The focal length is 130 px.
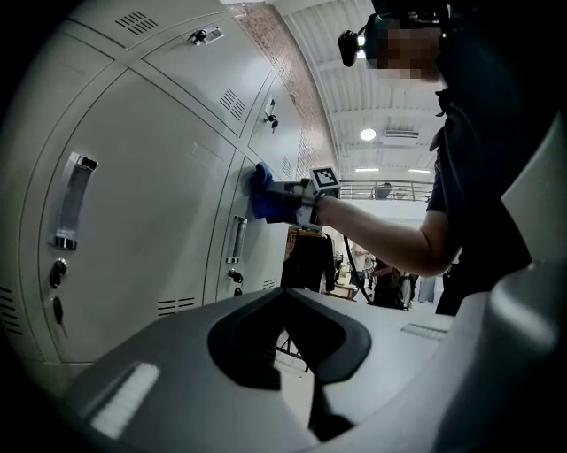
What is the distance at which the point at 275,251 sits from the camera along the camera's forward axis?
453 mm

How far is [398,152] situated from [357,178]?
199.4 cm

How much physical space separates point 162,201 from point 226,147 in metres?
0.17

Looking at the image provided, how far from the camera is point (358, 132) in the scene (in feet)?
12.34

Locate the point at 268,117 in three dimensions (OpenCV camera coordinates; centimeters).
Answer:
(-4.6, -33.1, 34.2)

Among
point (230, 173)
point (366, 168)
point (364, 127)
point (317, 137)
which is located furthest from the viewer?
point (366, 168)

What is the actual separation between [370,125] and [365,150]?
3.442 ft

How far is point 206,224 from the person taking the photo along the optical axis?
8.91 inches

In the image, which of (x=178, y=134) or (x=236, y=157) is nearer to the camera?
(x=178, y=134)

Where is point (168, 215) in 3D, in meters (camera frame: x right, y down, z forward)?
(-0.173, -0.015, 0.165)

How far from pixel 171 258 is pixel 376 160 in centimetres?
638.8

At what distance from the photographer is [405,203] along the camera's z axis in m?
3.85

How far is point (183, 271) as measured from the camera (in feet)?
0.62

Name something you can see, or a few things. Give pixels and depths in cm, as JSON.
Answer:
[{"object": "cloth", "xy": [263, 190], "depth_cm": 33.6}]

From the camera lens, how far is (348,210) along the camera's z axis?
0.947 ft

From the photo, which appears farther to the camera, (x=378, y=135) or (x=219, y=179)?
(x=378, y=135)

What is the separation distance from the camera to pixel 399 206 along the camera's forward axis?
3.93 m

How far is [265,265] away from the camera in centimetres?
40.4
